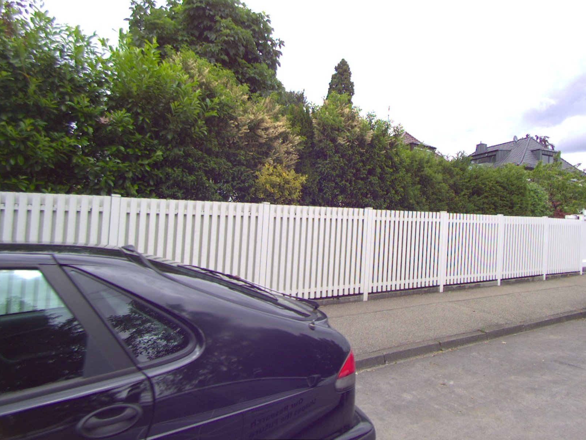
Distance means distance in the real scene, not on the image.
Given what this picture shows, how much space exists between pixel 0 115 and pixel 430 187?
26.0 feet

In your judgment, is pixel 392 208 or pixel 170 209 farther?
pixel 392 208

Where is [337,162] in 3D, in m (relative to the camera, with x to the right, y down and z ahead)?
(0.80, -0.99, 6.49)

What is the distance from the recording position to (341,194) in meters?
6.89

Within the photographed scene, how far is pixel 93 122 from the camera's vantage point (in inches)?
189

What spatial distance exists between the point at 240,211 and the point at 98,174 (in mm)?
1975

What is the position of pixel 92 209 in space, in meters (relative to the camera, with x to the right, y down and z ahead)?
(-2.51, -0.13, 4.52)

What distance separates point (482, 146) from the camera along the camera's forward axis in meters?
49.8

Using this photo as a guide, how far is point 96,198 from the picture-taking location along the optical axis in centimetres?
456

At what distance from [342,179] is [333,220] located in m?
1.11

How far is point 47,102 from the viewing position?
4412 millimetres

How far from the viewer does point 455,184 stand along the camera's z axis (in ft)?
29.6

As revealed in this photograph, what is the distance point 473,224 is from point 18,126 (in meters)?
8.61

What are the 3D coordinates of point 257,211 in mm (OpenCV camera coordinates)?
(-552, -127, 5616)

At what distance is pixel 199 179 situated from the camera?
17.6 feet

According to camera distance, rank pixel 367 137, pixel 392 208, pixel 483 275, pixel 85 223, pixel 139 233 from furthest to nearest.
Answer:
1. pixel 483 275
2. pixel 392 208
3. pixel 367 137
4. pixel 139 233
5. pixel 85 223

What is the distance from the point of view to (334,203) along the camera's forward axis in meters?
7.34

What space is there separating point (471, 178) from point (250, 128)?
6382 mm

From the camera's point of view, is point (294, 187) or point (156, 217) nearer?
point (156, 217)

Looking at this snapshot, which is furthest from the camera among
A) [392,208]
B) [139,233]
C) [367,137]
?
[392,208]

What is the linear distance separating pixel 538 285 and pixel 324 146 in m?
6.49

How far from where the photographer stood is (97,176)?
15.6 ft

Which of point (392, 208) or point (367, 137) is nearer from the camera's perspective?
point (367, 137)
